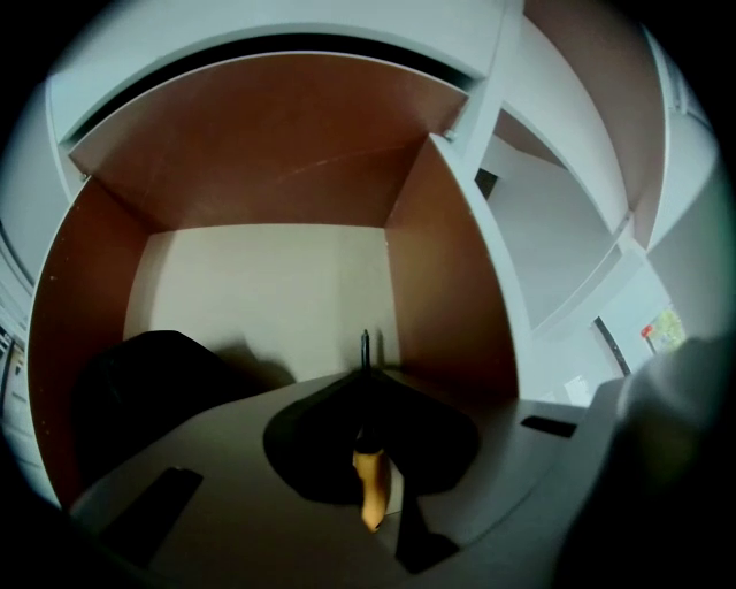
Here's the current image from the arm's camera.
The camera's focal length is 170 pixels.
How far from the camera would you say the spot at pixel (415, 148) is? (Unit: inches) 3.5
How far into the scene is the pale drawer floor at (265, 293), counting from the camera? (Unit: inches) 5.2
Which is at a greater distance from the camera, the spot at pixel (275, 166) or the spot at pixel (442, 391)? spot at pixel (275, 166)
